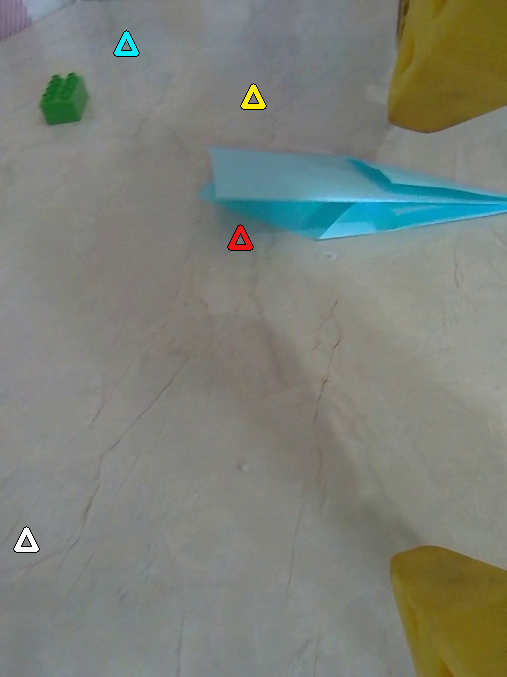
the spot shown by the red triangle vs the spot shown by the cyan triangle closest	The spot shown by the red triangle
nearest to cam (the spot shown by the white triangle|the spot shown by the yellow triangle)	The spot shown by the white triangle
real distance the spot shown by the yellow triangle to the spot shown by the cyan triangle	26.4cm
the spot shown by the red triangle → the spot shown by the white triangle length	19.3cm
